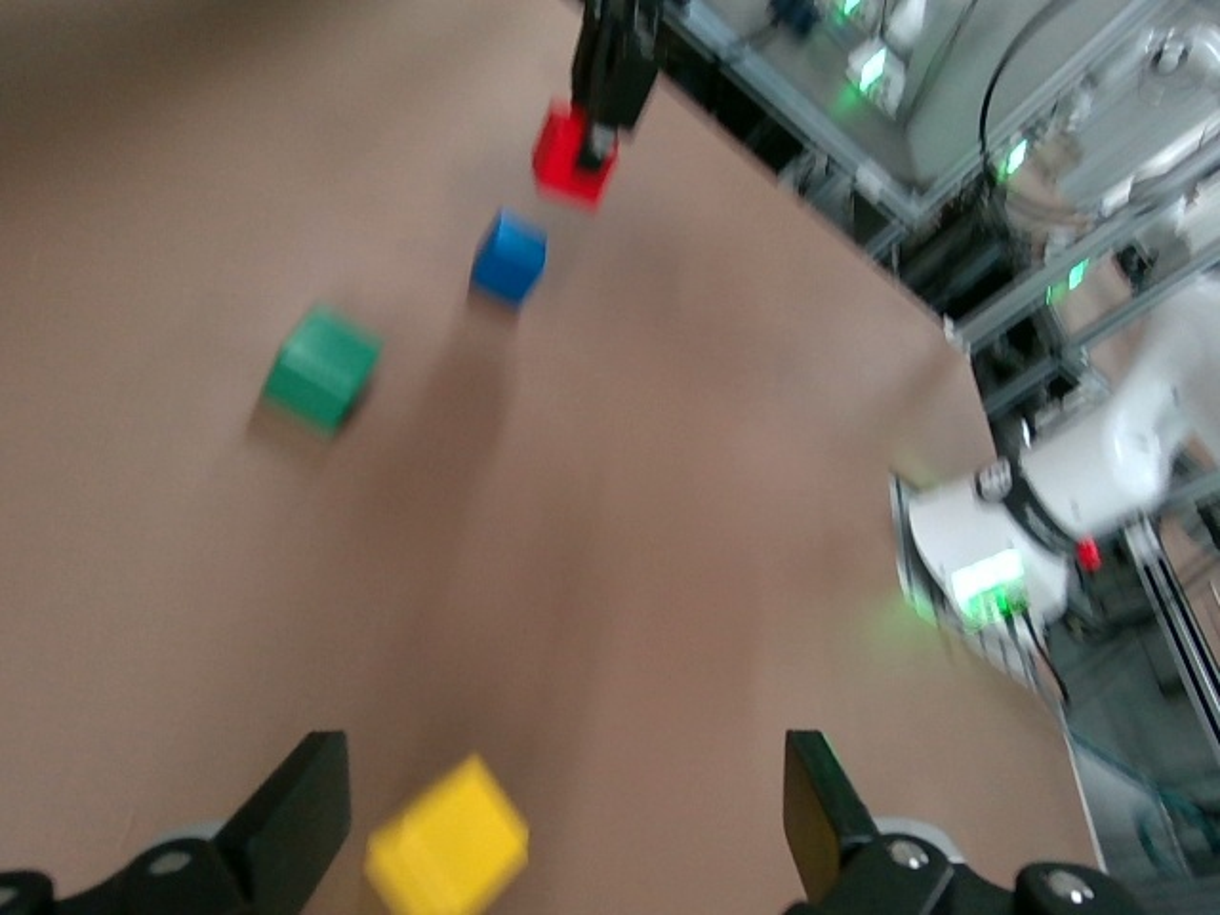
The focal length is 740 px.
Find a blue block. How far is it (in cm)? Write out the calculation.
Position in the image: (509, 262)
Edge pixels: (492, 294), (530, 224)
Size in the image = √((530 - 492)² + (294 - 224)²) = 80 px
True size ≈ 6.9 cm
Distance from the camera = focal length × true size / size in the image = 740 × 6.9 / 80 = 63.8 cm
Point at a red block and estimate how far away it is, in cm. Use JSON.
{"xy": [557, 151], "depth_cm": 54.8}
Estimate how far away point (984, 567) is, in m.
0.812
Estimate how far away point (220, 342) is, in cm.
48.1
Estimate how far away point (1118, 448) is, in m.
0.726
